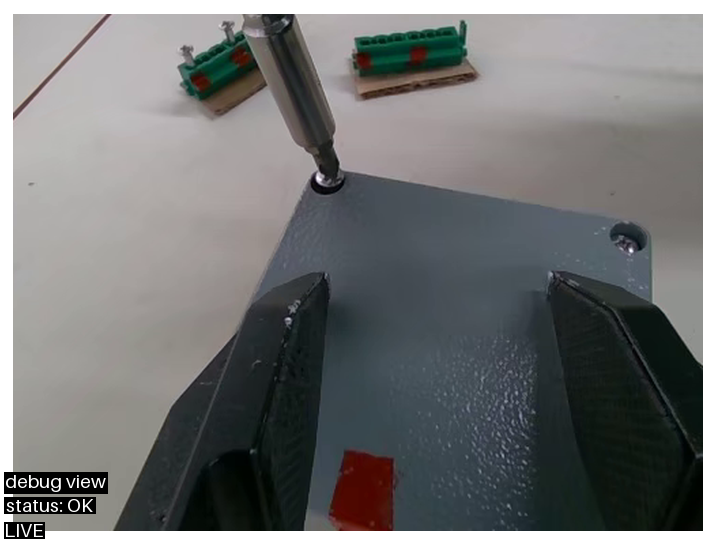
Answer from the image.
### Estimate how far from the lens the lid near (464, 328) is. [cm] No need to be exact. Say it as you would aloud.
ten centimetres

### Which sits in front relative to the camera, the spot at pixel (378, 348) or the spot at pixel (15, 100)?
the spot at pixel (378, 348)

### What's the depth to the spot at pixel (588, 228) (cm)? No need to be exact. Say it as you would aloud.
eleven centimetres

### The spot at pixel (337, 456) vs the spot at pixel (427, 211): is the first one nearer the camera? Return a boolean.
true

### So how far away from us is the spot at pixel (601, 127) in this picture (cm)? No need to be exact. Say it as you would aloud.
twenty centimetres

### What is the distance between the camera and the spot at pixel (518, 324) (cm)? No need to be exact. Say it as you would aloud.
ten centimetres

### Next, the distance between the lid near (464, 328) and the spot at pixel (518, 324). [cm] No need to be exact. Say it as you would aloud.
one centimetre

